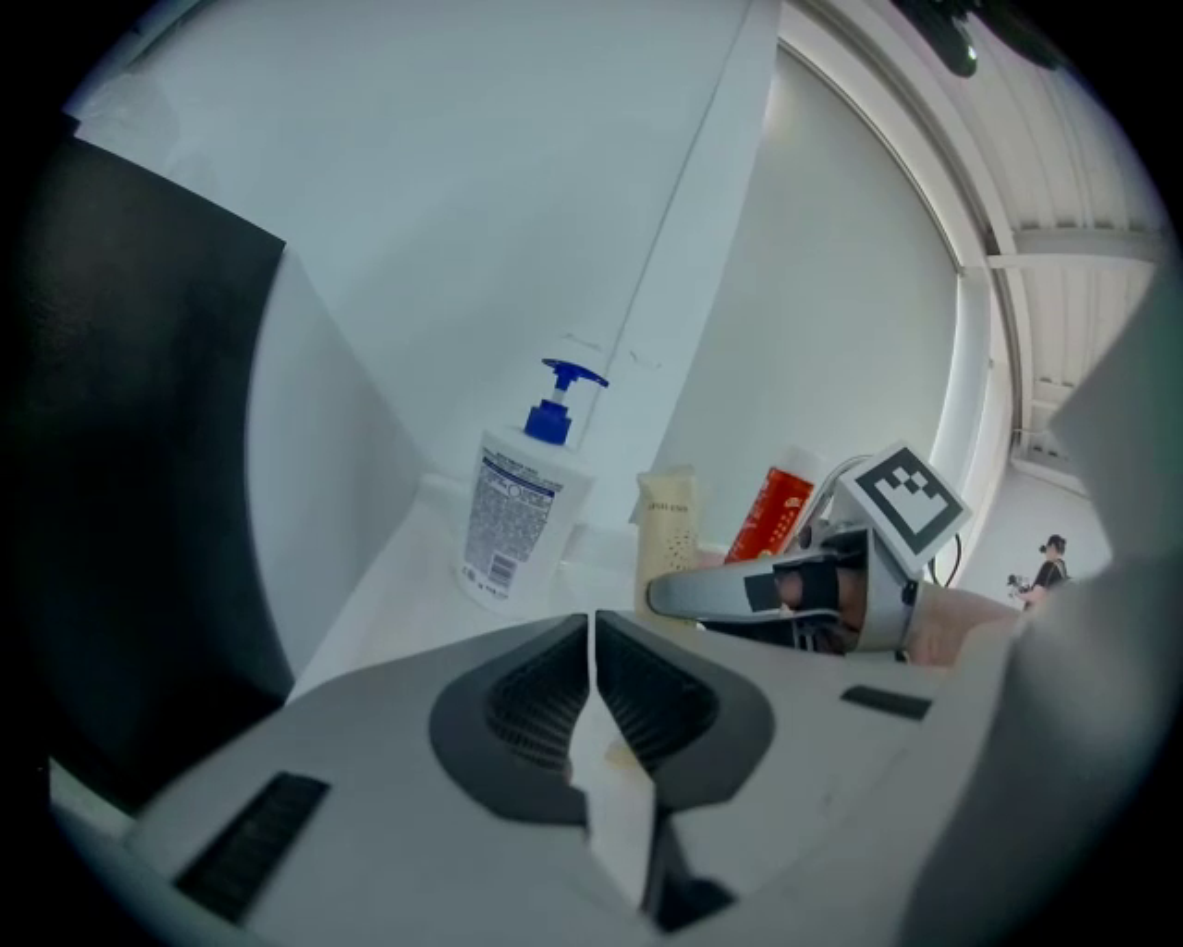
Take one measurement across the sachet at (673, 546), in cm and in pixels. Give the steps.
Actual size ≈ 4.2 cm
Opposite edges: (638, 545), (697, 547)
Size in pixels = √((697 − 638)² + (547 − 545)²) = 59 px
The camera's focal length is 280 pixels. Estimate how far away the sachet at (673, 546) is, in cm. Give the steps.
Depth = focal length × actual size / size in pixels = 280 × 4.2 / 59 = 19.9 cm
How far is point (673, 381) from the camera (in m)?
0.313
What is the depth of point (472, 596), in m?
0.202
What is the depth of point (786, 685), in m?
0.051
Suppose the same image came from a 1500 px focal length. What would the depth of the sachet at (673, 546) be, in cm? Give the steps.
Depth = focal length × actual size / size in pixels = 1500 × 4.2 / 59 = 106.8 cm
